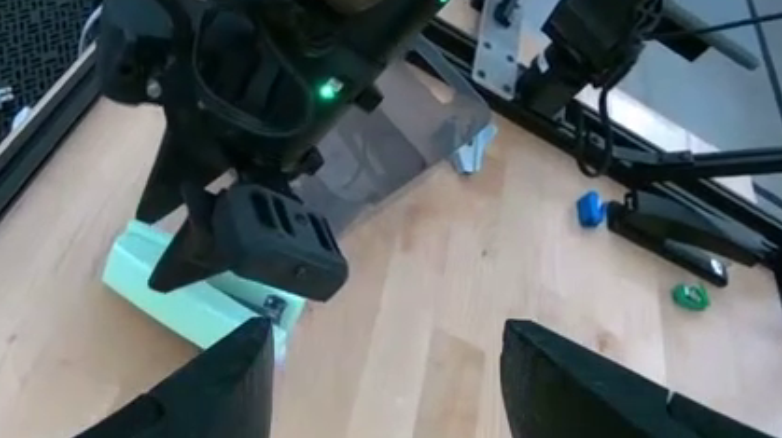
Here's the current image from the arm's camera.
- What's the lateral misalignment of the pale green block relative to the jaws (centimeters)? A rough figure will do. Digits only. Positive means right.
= -8
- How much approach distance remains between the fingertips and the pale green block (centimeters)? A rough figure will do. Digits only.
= 21
